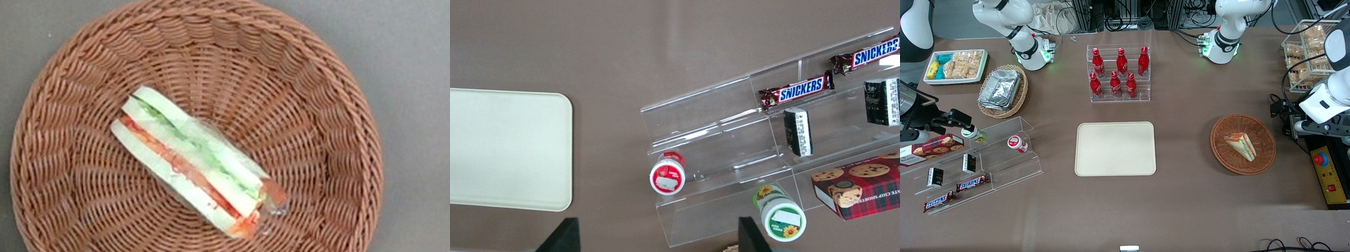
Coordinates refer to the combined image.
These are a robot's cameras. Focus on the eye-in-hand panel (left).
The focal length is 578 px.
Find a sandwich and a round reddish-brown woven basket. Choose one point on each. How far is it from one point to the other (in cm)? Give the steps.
Sandwich: pixel (196, 162), depth ≈ 40.2 cm
Round reddish-brown woven basket: pixel (96, 240), depth ≈ 50.6 cm
Offset in the image plane ≈ 11.3 cm
Depth offset = 50.6 - 40.2 = 10.4 cm
Straight-line distance = √(offset in the image plane² + depth offset²) = √(11.3² + 10.4²) = 15.4 cm
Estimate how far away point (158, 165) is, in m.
0.421
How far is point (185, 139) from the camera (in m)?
0.415
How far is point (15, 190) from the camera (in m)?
0.451
